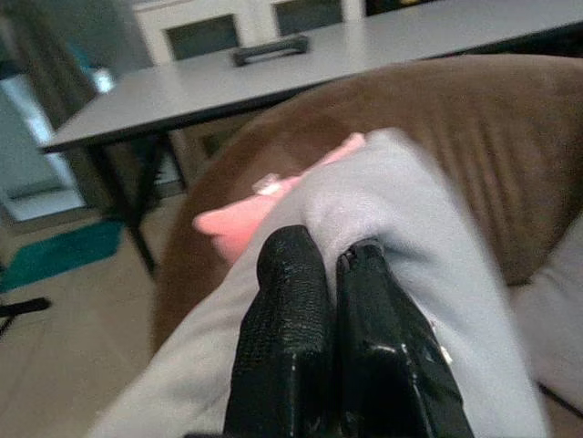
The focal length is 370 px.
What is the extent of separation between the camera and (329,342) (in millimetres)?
62

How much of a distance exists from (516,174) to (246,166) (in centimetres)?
41.9

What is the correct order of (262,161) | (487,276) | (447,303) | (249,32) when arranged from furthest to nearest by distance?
(249,32) → (262,161) → (487,276) → (447,303)

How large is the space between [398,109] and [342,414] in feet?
1.922

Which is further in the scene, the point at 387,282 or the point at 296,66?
the point at 296,66

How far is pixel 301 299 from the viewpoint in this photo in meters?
0.066

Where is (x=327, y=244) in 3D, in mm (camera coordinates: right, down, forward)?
(7, 6, 81)

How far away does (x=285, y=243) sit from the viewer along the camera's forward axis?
0.079 metres

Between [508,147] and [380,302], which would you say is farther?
[508,147]

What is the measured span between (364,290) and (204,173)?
500mm

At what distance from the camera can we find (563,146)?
567mm

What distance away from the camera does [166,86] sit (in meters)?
0.922

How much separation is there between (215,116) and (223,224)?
38.2cm

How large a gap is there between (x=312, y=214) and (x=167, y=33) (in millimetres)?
1340

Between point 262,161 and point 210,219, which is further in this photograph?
point 262,161

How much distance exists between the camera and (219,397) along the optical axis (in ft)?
0.309

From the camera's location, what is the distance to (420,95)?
0.594 m

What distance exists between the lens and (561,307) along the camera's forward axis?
0.450 meters

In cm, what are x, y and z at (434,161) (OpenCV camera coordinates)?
(22.1, -9.0, 58.7)

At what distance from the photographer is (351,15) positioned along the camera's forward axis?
125.3 centimetres

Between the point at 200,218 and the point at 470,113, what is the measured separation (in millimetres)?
455

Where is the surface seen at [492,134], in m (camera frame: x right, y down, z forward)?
(0.310, -0.131, 0.583)

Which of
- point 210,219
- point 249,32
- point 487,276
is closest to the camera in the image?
point 487,276
